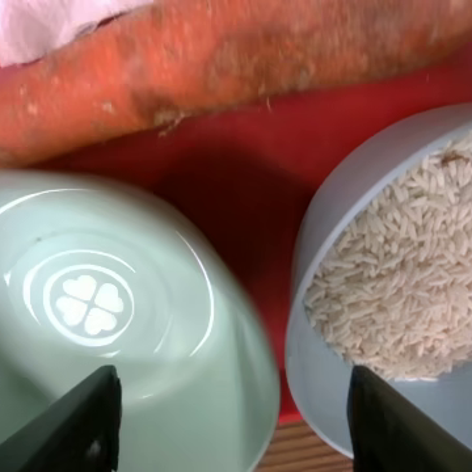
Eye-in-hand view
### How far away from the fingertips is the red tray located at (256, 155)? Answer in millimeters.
68

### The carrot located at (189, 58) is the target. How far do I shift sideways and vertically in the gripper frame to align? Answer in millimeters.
left: 9; up: 67

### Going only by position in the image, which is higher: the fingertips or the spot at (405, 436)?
the fingertips

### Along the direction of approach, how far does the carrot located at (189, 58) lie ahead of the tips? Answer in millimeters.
25

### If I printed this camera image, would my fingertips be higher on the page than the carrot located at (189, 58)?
no

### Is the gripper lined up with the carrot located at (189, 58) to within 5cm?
no

